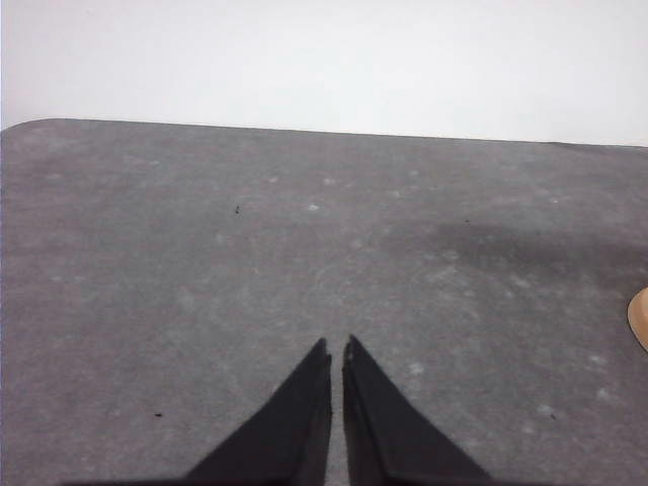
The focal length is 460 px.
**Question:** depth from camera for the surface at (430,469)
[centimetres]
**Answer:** 7.0 cm.

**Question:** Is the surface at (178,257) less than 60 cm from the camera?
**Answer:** Yes.

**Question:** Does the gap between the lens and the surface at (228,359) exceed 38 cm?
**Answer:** No.

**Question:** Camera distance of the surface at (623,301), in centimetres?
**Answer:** 37.0 cm.

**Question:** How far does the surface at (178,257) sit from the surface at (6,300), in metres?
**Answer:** 0.120 m.

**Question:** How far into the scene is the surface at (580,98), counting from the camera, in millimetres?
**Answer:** 694 mm.

